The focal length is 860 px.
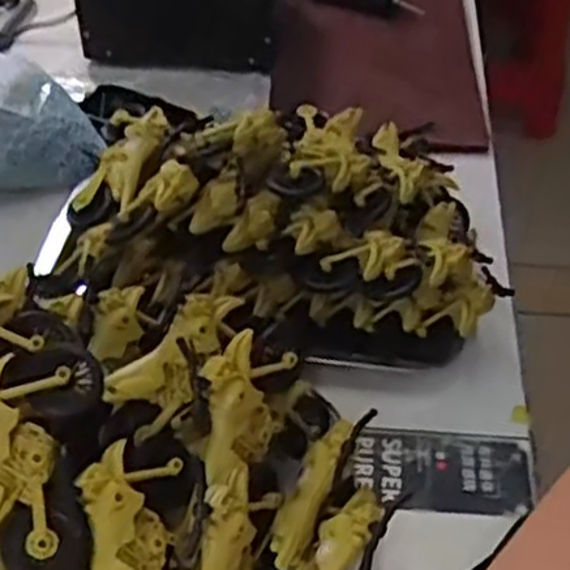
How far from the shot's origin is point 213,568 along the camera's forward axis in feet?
1.310

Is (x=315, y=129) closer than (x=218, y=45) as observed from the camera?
Yes

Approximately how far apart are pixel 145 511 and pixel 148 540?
15 mm

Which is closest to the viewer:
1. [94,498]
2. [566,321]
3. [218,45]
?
[94,498]

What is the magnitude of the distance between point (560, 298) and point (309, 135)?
1.157 metres

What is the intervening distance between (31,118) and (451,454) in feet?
1.324

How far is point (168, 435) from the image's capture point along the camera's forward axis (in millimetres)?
464

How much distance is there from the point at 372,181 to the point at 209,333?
17.5 cm

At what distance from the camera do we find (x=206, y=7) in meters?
0.797

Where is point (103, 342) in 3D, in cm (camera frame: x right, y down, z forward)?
(-9.9, 3.2, 47.8)

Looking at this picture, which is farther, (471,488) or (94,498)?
(471,488)

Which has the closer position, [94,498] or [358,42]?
[94,498]

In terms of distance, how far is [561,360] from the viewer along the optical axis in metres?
1.690

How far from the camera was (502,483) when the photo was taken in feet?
1.688

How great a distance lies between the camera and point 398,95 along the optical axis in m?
0.907

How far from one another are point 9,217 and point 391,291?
0.326 metres

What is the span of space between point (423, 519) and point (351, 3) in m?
0.593

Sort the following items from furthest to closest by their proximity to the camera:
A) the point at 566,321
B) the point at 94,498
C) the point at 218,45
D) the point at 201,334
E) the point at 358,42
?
the point at 566,321, the point at 358,42, the point at 218,45, the point at 201,334, the point at 94,498

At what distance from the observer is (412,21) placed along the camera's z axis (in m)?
0.897

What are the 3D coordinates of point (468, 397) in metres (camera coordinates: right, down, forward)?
(0.124, 0.076, 0.575)

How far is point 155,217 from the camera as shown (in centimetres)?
56.7

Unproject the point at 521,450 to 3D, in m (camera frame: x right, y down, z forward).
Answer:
(0.149, 0.105, 0.532)

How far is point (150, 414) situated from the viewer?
1.514 ft
